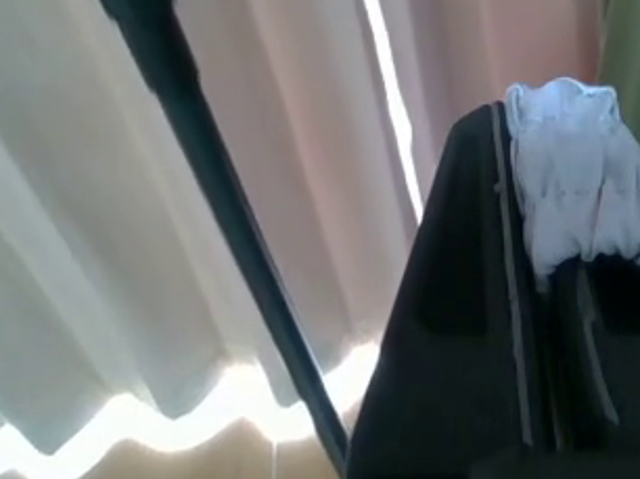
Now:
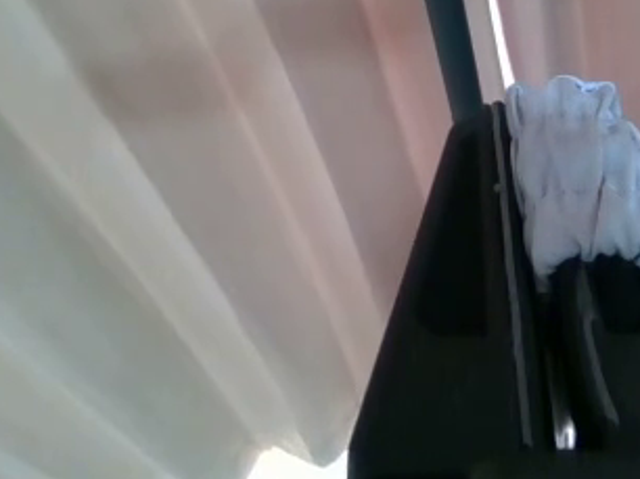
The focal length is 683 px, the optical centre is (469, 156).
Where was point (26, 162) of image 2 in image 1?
out of view
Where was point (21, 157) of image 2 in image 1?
out of view
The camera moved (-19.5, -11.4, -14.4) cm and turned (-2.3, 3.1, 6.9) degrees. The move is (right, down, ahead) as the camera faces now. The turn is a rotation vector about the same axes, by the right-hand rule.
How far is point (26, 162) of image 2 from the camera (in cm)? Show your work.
Same point in image 1: out of view, so can't triangulate
Depth by eye ≈ 59.6 cm
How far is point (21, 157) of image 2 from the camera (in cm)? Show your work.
Same point in image 1: out of view, so can't triangulate
Depth by eye ≈ 59.1 cm
